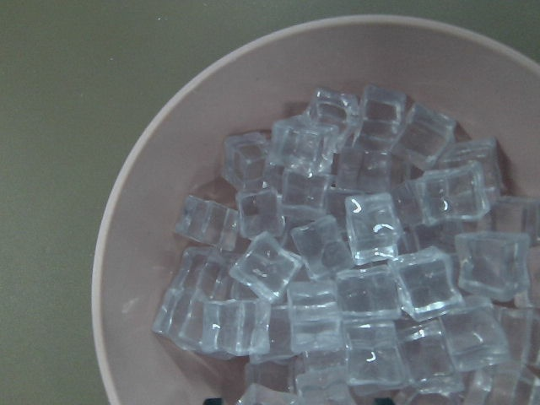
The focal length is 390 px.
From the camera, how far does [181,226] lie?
180mm

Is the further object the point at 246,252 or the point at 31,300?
the point at 31,300

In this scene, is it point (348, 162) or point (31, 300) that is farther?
point (31, 300)

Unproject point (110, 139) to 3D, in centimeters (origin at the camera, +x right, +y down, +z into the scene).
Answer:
(-10.6, -4.3, 26.0)

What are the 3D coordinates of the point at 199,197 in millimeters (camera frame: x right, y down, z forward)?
(-33, -4, 184)

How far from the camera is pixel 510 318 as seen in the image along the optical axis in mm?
162

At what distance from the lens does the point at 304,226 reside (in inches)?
6.82

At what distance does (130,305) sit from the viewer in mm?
156

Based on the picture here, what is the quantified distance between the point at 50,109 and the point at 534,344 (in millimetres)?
306

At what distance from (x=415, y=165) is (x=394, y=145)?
0.043 ft

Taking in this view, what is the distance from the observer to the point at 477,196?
162mm

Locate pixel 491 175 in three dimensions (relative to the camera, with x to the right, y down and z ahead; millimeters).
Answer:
(95, -13, 169)

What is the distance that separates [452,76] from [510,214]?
0.06 metres

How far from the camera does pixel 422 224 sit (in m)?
0.17

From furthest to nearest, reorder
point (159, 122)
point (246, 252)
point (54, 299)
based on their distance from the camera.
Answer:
point (54, 299) → point (246, 252) → point (159, 122)

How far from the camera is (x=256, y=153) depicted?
0.600 feet

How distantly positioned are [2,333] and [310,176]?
8.64 inches

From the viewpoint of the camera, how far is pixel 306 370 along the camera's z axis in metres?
0.17

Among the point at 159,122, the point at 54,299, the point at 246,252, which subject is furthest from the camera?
the point at 54,299

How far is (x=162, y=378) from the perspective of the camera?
15.8cm

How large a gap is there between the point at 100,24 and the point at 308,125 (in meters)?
0.19

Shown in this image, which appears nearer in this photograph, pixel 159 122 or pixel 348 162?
pixel 159 122

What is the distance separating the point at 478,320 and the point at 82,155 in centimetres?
24.6
